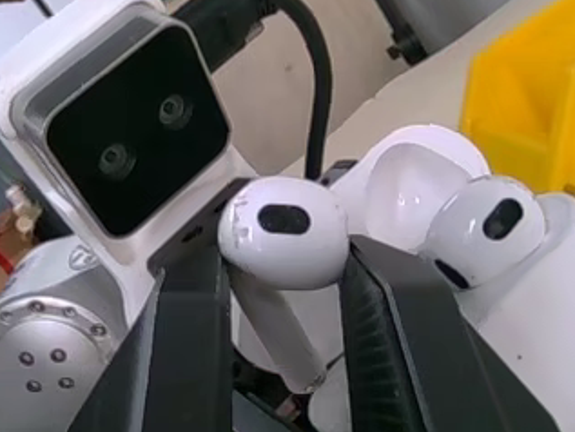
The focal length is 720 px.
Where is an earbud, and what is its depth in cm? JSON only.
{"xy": [282, 233], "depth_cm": 9.4}
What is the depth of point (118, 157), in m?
0.150
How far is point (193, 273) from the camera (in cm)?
8.3
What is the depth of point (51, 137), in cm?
14.1
